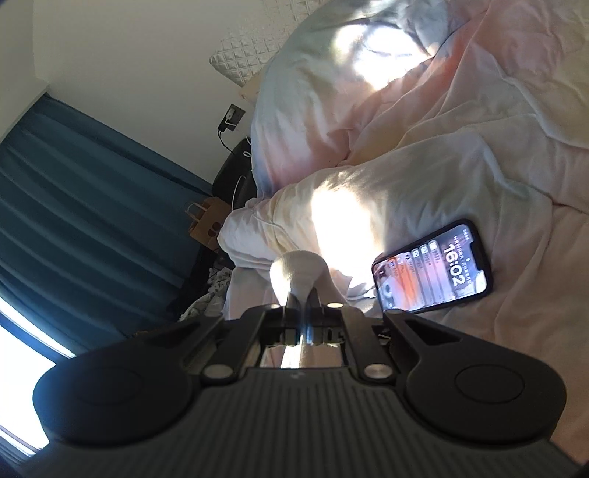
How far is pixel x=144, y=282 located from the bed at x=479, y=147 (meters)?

1.686 m

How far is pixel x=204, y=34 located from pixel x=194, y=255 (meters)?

1.290 m

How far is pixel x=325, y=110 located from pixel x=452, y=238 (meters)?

0.347 m

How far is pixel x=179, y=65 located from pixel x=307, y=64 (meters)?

1.014 m

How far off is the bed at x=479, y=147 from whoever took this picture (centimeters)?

22.2 cm

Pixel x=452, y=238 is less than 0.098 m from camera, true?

No

